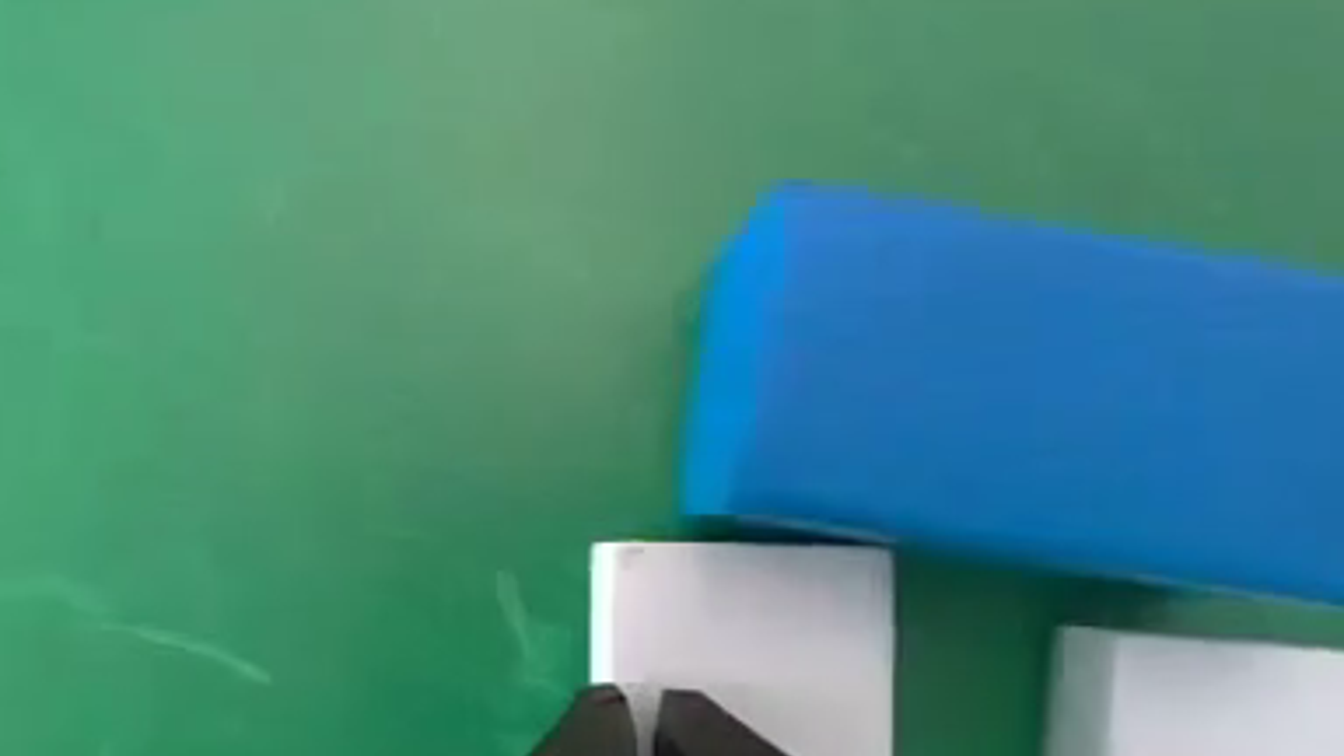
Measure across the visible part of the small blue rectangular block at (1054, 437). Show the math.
Physical span ≈ 2.6 cm
Opposite edges: (1035, 566), (1084, 237)
Span in pixels = √((1084 - 1035)² + (566 - 237)²) = 333 px
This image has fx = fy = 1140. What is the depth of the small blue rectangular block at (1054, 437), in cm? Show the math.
Distance from the camera = focal length · physical span / span in pixels = 1140 · 2.6 / 333 = 8.9 cm
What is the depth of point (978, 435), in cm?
9.1
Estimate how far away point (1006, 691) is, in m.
0.12
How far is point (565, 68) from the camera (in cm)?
12.0
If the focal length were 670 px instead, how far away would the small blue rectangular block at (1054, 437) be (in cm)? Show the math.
Distance from the camera = focal length · physical span / span in pixels = 670 · 2.6 / 333 = 5.2 cm
